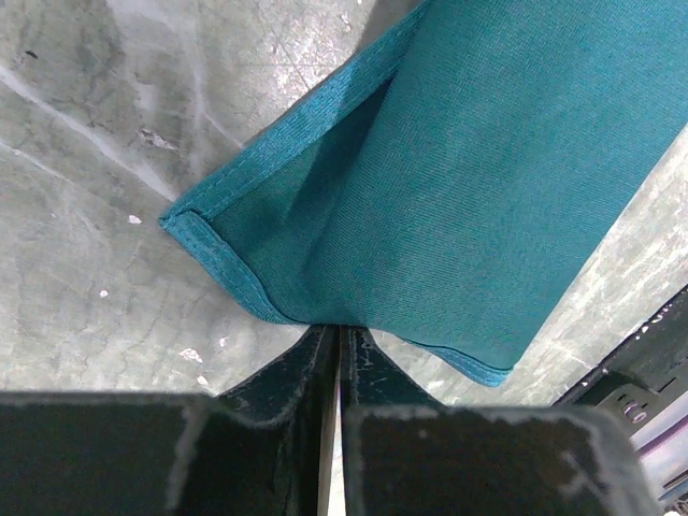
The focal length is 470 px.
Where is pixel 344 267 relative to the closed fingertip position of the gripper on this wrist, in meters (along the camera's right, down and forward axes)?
(0.001, -0.016, -0.033)

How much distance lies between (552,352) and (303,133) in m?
0.175

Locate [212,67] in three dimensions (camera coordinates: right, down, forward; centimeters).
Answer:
(-2.7, -3.9, 9.5)

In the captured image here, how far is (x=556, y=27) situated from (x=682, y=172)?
4.46 inches

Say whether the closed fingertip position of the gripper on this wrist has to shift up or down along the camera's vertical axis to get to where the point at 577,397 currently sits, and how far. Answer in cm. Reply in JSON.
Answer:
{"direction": "down", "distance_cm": 6.2}

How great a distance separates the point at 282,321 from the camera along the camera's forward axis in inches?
5.35

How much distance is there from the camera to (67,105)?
3.56 inches

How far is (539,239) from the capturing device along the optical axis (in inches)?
5.06

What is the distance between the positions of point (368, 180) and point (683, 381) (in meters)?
0.309

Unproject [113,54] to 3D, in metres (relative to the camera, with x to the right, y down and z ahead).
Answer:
(-0.043, -0.038, 0.088)

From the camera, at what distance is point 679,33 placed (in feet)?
0.350

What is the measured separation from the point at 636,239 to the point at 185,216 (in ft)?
0.579

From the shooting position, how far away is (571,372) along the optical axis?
0.799 feet

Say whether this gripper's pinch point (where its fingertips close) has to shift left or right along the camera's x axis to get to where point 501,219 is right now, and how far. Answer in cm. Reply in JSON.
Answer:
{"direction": "right", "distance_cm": 4.2}

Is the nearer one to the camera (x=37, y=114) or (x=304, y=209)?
(x=37, y=114)

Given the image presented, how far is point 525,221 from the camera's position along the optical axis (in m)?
0.123

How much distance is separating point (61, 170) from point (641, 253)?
21.2cm

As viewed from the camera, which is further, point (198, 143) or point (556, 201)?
point (556, 201)

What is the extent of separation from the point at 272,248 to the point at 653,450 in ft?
1.307

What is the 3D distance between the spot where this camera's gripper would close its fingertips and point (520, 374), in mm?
122

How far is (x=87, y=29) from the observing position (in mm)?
84

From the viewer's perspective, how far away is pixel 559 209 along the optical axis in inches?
4.95

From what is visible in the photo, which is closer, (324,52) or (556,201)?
(324,52)

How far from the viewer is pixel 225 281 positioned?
4.87 inches

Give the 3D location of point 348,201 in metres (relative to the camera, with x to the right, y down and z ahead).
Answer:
(0.001, -0.013, 0.111)
